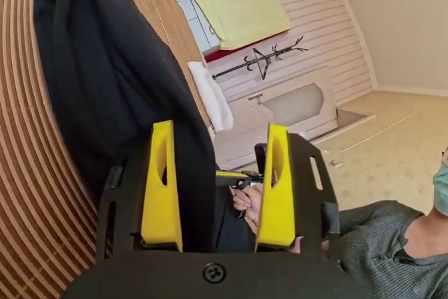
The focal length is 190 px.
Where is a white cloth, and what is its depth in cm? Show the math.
Position in the image: (212, 96)
Edge pixels: (198, 62), (226, 130)
Apparent span = √((226 - 198)² + (130 - 62)²) = 74 px
Actual span ≈ 38.9 cm
Depth = focal length × actual span / apparent span = 190 × 38.9 / 74 = 99.9 cm
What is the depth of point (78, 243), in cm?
11.3
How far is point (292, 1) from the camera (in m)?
2.666
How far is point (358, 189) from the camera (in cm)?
109.7
